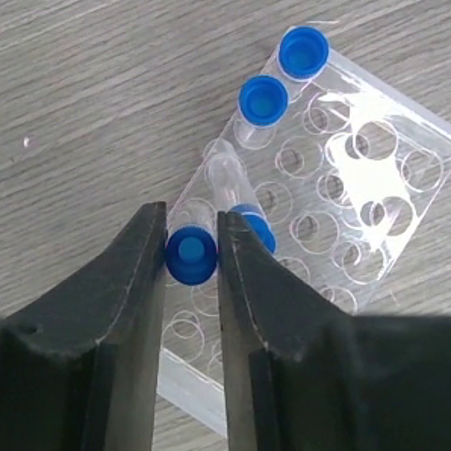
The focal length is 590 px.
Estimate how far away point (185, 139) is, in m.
0.241
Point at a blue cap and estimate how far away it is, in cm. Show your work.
Pixel: (304, 49)
Edges: (292, 75), (315, 29)
Apparent size = sqrt((315 - 292)^2 + (75 - 29)^2) = 51 px
Real size: about 1.6 cm
Distance from the camera = focal length * real size / apparent size = 590 * 1.6 / 51 = 18.5 cm
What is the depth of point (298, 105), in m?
0.240
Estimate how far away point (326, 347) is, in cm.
4.1
